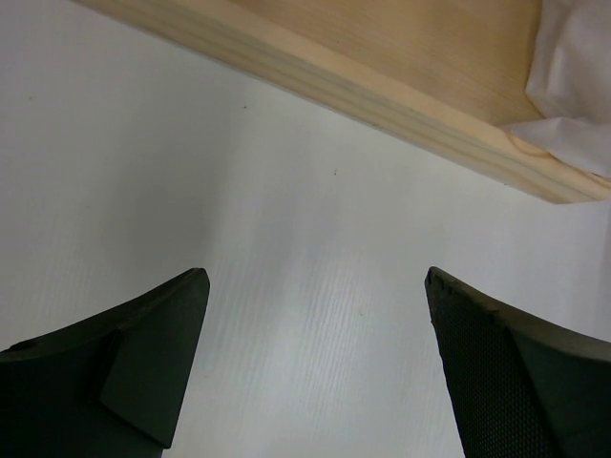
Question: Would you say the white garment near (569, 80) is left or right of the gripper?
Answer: Right

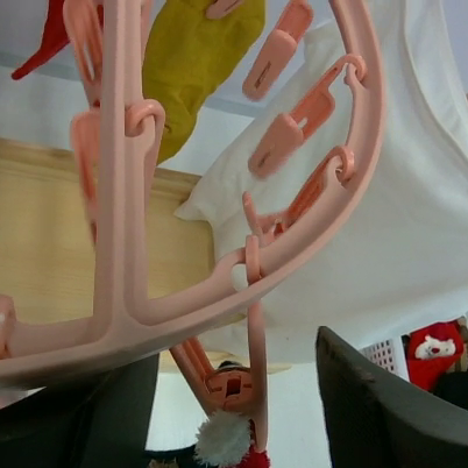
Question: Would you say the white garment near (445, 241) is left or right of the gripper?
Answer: Right

